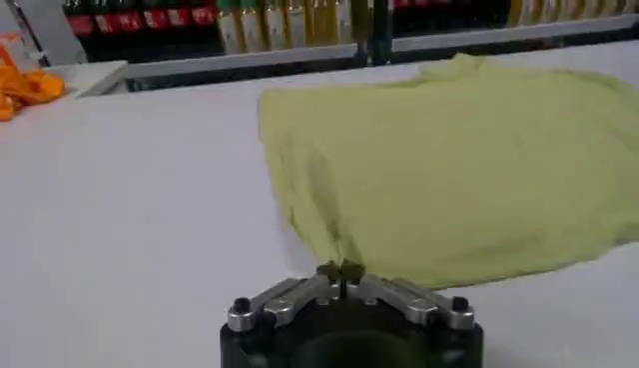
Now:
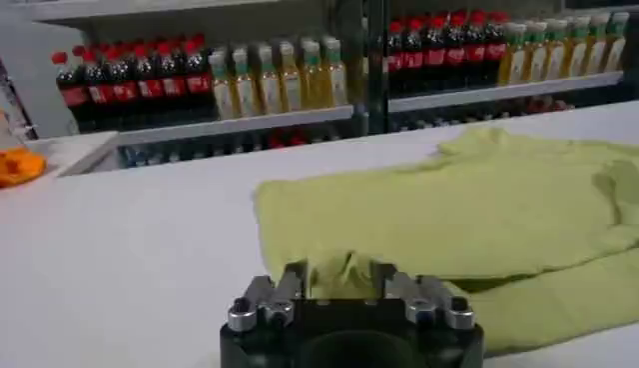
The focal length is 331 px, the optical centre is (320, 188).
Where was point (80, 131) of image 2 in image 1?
[89, 61]
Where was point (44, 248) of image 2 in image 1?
[77, 150]
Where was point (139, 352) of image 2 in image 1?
[164, 217]
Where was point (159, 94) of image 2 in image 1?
[164, 25]
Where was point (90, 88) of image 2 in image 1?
[96, 17]
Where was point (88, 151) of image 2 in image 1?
[101, 77]
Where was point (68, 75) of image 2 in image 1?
[74, 2]
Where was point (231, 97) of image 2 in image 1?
[236, 31]
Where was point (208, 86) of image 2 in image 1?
[212, 18]
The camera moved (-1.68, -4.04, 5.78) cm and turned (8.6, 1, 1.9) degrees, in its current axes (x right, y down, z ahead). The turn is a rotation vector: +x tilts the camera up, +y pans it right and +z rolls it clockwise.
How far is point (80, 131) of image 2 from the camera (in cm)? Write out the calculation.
Match in image 1: (89, 61)
Lens distortion: small
Without the rotation = (89, 61) rotated by (-8.6, -1, -1.9) degrees = (87, 122)
Parallax in y = 122 - 131 = -9 px, too small to triangulate
Estimated depth ≈ 99.2 cm
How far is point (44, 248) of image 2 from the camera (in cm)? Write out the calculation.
Match in image 1: (77, 150)
Lens distortion: small
Without the rotation = (77, 150) rotated by (-8.6, -1, -1.9) degrees = (69, 208)
Parallax in y = 208 - 248 = -40 px
Pixels from centre = 208 - 188 = 20 px
Depth = (focal length * move down - pixels from centre * move ahead) / parallax = (331 * (-4.04) - 20 * 5.78) / (-40) = (-1337.24 - 115.6) / (-40) = -1452.84 / (-40) = 36.3 cm
